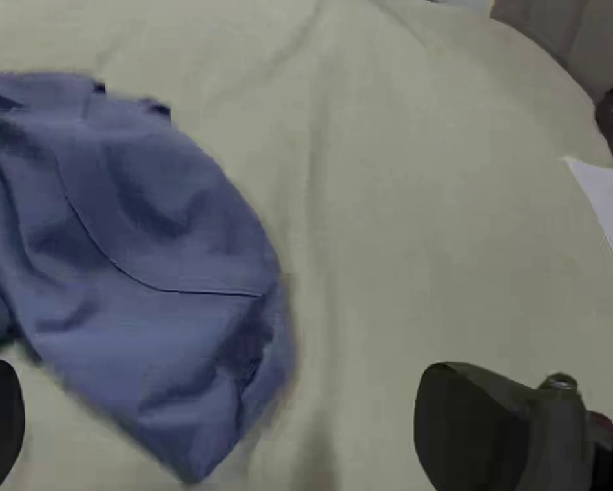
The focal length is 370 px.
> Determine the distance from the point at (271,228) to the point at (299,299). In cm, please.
4.6 cm
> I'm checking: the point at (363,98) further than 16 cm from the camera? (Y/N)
Y
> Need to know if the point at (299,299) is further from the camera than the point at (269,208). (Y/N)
N
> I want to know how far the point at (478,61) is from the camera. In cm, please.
48.3 cm
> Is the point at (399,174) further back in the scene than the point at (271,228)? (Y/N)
Y
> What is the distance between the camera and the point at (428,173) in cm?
27.1 cm
